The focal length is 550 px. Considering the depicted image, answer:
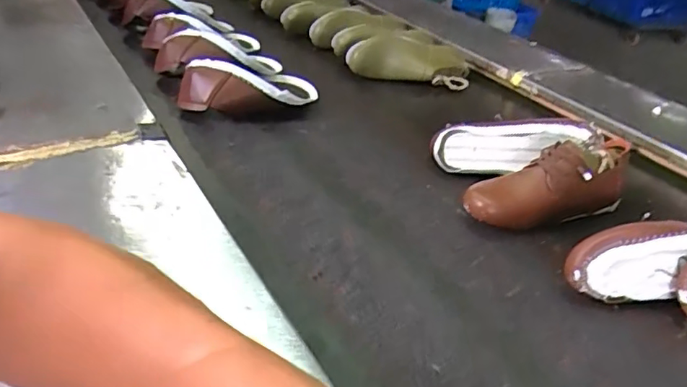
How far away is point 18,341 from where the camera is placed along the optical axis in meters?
0.276

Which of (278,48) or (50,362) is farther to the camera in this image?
(278,48)

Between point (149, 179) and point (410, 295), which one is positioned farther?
point (149, 179)

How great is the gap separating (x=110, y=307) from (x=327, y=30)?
0.889m

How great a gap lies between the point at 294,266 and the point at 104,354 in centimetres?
30.9

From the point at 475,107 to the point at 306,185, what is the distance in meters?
0.460

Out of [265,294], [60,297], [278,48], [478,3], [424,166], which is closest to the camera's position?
[60,297]

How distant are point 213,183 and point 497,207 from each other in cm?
35.6

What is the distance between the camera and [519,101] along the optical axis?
1037 millimetres

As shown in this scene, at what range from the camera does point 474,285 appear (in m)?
0.569

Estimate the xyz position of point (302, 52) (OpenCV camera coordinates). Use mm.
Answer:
(-85, -290, 1124)

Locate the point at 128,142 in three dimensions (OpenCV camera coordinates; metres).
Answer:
(-0.269, -0.063, 0.683)

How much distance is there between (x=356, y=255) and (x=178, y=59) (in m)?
0.519

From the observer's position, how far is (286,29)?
47.17 inches

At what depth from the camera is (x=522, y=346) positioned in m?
0.502

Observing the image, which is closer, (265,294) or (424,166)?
(265,294)

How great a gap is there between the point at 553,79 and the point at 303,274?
0.683 meters

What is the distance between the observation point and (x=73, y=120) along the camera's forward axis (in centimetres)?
78.6

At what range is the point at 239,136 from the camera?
806 mm

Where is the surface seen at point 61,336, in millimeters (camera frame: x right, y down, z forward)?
(-142, 72, 276)

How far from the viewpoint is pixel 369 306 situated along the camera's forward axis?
0.530 meters

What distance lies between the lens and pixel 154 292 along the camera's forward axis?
0.285m

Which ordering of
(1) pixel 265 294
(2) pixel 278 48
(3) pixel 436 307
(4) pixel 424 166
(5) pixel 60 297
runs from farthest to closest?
(2) pixel 278 48 > (4) pixel 424 166 > (3) pixel 436 307 > (1) pixel 265 294 > (5) pixel 60 297
